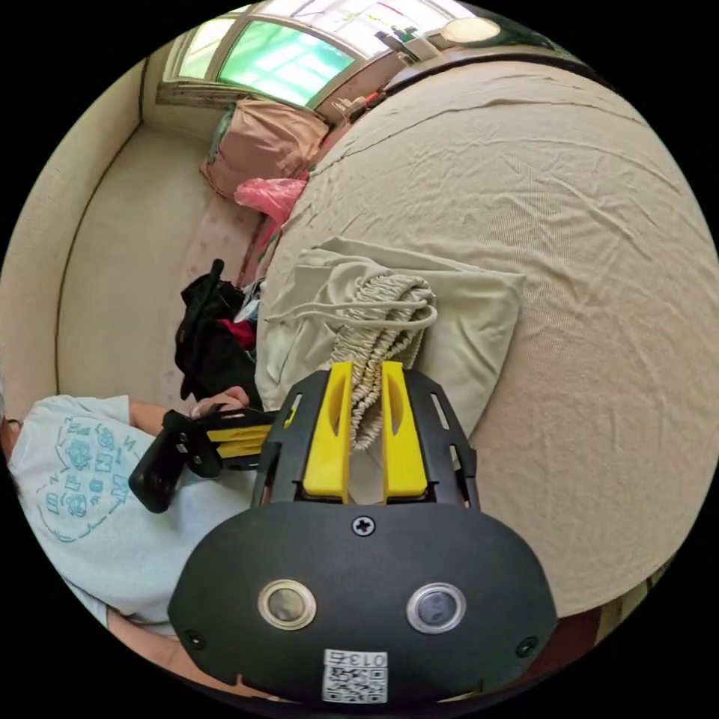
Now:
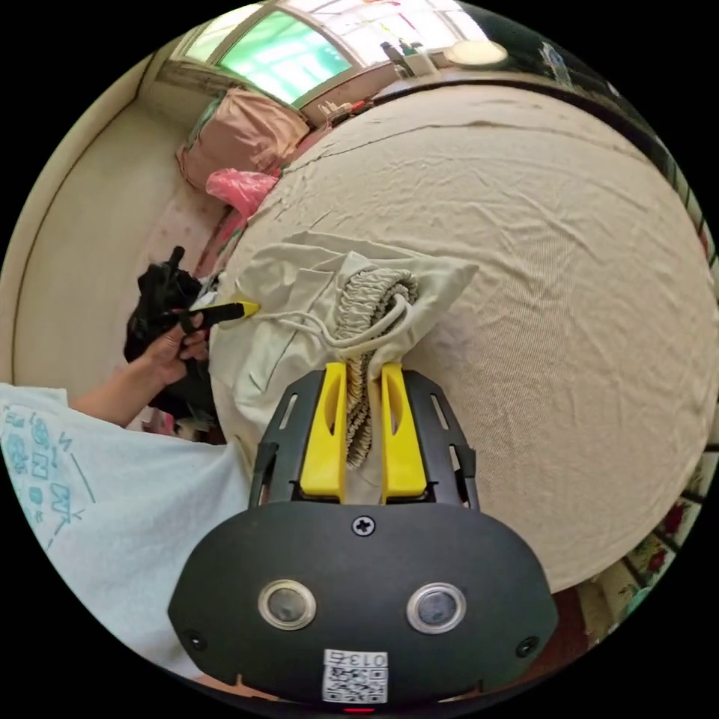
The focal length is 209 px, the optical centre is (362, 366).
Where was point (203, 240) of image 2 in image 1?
[242, 247]
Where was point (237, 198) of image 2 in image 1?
[269, 205]
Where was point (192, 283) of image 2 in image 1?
[235, 293]
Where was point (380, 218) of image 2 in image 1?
[409, 218]
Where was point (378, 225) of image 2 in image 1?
[409, 226]
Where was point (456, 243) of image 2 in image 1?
[491, 242]
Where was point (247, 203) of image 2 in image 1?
[279, 210]
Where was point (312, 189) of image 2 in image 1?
[339, 191]
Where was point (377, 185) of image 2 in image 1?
[402, 182]
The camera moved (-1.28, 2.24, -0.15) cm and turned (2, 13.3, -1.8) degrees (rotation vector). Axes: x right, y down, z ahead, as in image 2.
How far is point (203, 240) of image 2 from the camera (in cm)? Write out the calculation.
In image 1: (242, 247)
Lens distortion: too large to triangulate
Depth ≈ 156.6 cm
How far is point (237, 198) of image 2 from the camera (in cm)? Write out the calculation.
In image 1: (269, 205)
Lens distortion: too large to triangulate
Depth ≈ 69.6 cm
